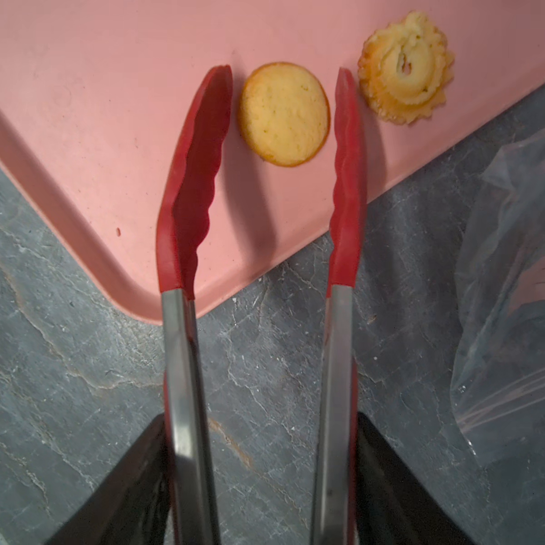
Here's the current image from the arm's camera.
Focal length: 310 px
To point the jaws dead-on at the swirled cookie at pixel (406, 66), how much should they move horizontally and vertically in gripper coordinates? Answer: 0.064 m right; 0.101 m up
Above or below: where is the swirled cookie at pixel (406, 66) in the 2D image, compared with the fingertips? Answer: above
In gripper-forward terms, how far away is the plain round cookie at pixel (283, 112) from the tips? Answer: 0.088 m
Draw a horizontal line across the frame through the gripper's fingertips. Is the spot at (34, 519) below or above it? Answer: below
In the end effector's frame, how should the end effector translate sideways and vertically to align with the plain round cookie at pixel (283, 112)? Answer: 0.008 m right; 0.083 m up
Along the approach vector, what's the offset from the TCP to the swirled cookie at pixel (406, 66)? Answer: 0.098 m
